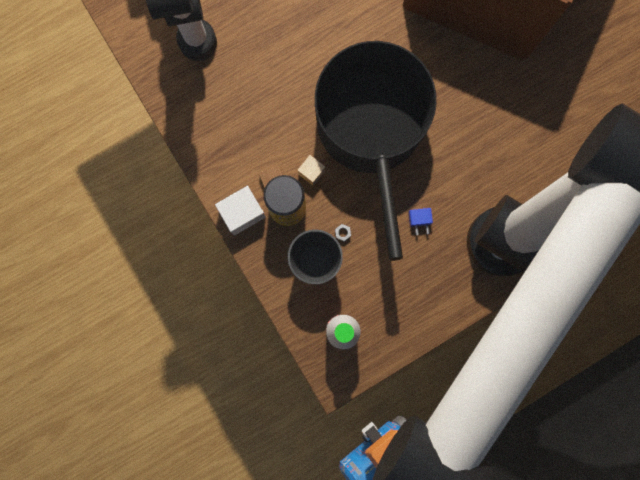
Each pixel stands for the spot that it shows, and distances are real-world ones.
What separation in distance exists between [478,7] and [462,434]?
0.721 m

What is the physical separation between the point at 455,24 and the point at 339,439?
1.067 metres

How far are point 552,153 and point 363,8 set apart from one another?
436mm

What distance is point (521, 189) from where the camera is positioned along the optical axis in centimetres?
113.7

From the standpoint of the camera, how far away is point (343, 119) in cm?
114.9

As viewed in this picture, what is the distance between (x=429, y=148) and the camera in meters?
1.146

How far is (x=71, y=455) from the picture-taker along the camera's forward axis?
1.665 m

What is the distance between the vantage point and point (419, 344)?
43.48 inches

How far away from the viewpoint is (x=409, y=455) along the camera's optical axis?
2.227 ft

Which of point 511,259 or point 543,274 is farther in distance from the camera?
point 511,259

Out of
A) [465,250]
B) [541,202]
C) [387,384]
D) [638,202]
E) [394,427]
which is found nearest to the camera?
[638,202]

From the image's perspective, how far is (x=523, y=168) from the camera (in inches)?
44.94

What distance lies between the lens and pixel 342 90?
1155 millimetres

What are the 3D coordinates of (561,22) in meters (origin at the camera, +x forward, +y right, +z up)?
(1.174, 0.446, 0.401)

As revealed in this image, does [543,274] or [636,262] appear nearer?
[543,274]

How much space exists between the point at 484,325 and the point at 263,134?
2.892 ft

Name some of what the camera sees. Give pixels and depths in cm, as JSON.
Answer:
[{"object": "box", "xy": [240, 210], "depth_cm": 108.3}, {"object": "can", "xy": [285, 200], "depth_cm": 101.1}]

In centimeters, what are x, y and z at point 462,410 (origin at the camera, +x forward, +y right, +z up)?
(68.3, 15.3, -18.3)
